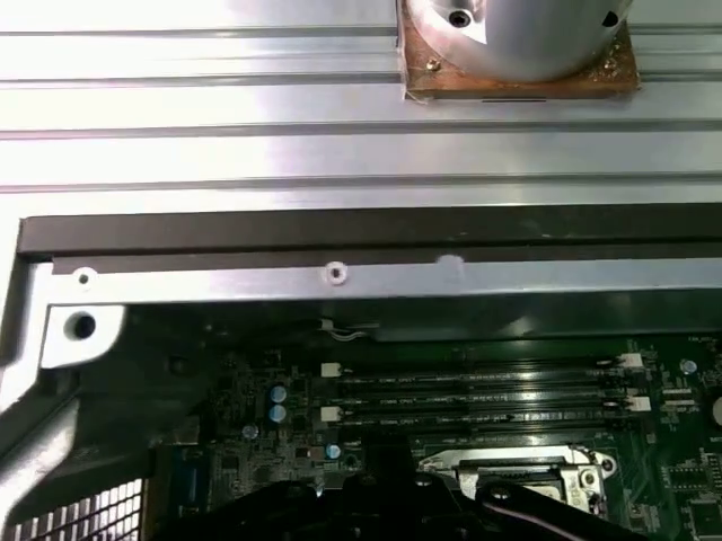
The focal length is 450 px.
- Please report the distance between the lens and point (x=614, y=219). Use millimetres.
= 91
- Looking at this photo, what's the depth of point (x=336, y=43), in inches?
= 12.2
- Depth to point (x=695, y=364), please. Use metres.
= 0.231
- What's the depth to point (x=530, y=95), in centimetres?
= 29.6
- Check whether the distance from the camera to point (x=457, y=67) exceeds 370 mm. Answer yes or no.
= No
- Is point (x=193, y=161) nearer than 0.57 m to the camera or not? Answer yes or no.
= Yes
